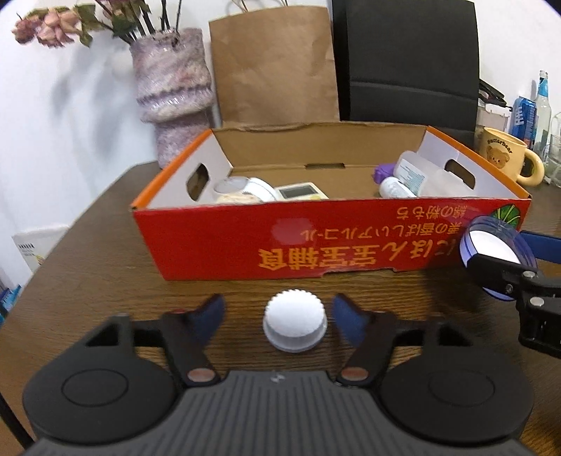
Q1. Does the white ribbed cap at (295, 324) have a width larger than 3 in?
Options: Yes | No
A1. No

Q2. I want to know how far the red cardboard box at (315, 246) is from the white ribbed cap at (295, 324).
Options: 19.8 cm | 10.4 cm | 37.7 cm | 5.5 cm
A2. 5.5 cm

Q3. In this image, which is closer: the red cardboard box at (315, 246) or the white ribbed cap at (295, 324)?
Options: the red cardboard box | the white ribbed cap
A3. the white ribbed cap

